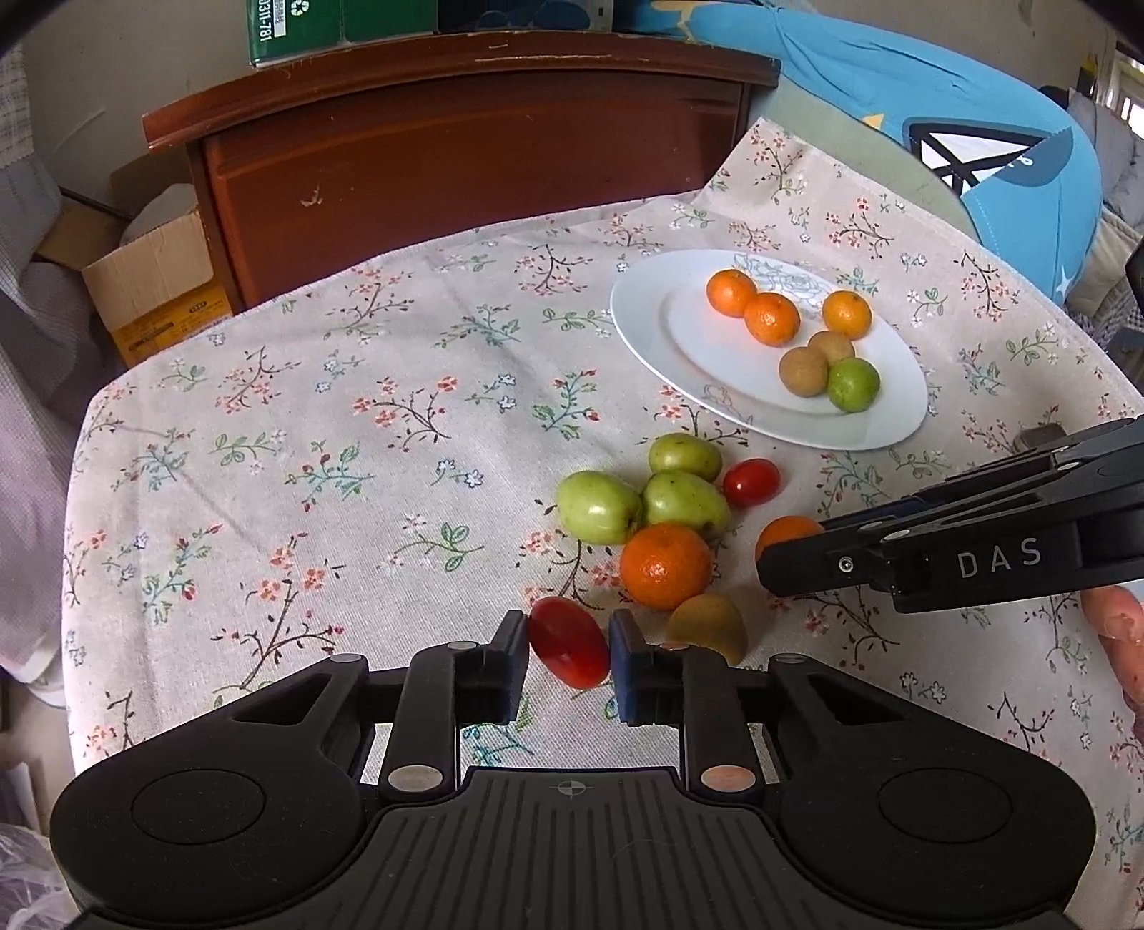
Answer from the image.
Q1. What size is the red cherry tomato along its longest edge? Use a full sentence.
A1. Judging from the image, the red cherry tomato is about 30 mm long.

Q2. width of the red cherry tomato? Use a full sentence.
A2. The width of the red cherry tomato is 19 mm.

Q3. Of the cardboard box and the brown kiwi-like fruit, which lies nearer to the camera? Use a full sentence.
A3. Measured from the camera, the closer of the cardboard box and the brown kiwi-like fruit is the brown kiwi-like fruit.

Q4. What's the range from the camera to the blue cushion? Use a full sentence.
A4. The camera depth at the blue cushion is 241 mm.

Q5. Give me the depth of the dark wooden cabinet. Use a full sentence.
A5. The dark wooden cabinet appears at a camera distance of 316 mm.

